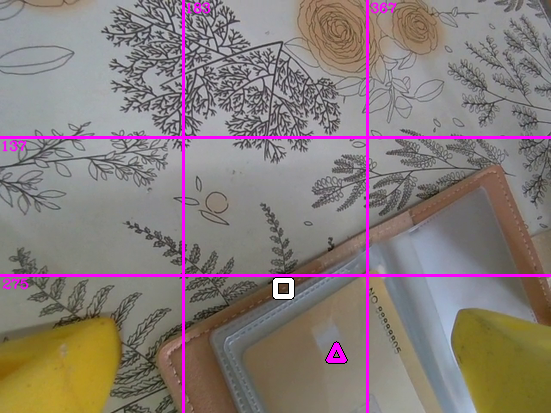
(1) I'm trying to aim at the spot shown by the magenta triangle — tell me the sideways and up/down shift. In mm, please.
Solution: 17 right and 17 down
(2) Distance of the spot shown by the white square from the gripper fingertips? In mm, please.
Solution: 18
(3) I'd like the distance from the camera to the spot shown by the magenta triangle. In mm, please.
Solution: 107
